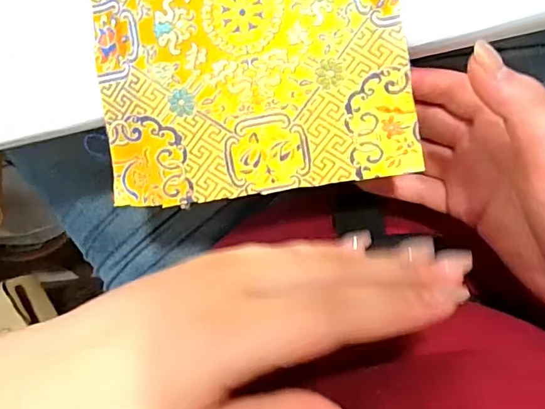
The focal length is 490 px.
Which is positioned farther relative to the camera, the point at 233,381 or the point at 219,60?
the point at 219,60

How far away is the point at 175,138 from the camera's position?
253 mm

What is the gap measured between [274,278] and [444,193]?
0.489 ft

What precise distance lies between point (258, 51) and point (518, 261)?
0.176 meters

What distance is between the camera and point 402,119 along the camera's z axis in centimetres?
24.5

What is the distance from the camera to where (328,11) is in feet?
0.772

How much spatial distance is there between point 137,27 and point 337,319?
173mm

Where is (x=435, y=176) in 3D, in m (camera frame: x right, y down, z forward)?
(0.096, -0.018, 0.293)

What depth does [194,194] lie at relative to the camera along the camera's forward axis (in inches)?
10.19

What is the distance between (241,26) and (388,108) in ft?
0.280

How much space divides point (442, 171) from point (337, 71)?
0.314 ft

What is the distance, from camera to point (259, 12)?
23.7 centimetres

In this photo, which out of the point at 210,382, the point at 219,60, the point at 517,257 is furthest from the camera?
the point at 517,257

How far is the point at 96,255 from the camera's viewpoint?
46.8 centimetres

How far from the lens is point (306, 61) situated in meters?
0.241

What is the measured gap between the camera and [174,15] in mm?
239

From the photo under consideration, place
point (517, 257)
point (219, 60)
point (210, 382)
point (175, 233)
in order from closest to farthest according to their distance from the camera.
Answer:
1. point (210, 382)
2. point (219, 60)
3. point (517, 257)
4. point (175, 233)

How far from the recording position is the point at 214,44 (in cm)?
24.1

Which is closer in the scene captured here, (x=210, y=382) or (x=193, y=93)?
(x=210, y=382)

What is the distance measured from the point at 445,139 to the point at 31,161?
0.350 meters

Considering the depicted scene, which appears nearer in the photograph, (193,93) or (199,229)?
(193,93)

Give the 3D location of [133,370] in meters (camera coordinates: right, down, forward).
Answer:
(-0.048, 0.056, 0.172)

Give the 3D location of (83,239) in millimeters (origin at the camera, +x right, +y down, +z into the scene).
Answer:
(-181, 32, 464)
